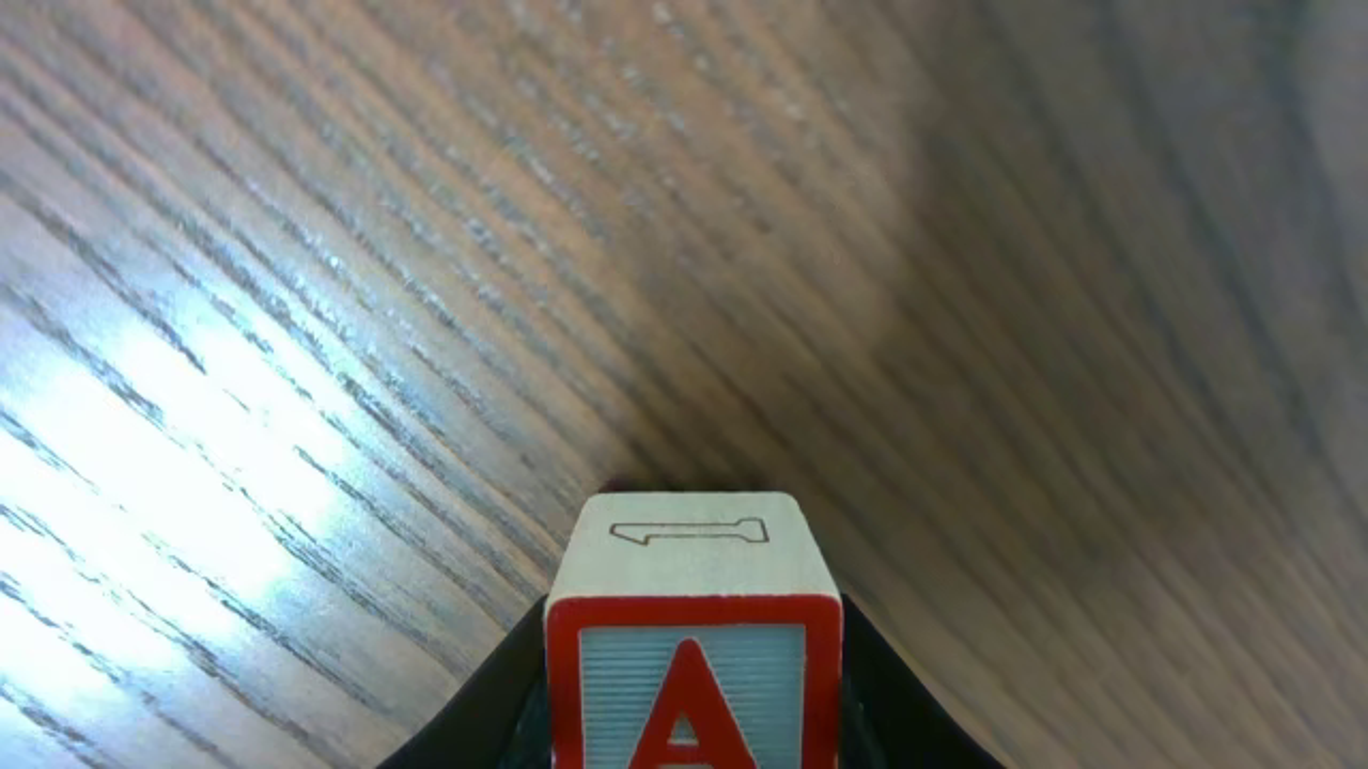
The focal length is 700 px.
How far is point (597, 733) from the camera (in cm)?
7.2
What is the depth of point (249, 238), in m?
0.088
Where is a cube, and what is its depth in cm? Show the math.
Position in the image: (695, 599)
Opposite edges: (546, 631), (841, 631)
Apparent span = 841 - 546 = 295 px
Real span: about 3.0 cm
Distance from the camera = focal length * real span / apparent span = 700 * 3.0 / 295 = 7.1 cm
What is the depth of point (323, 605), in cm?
9.8
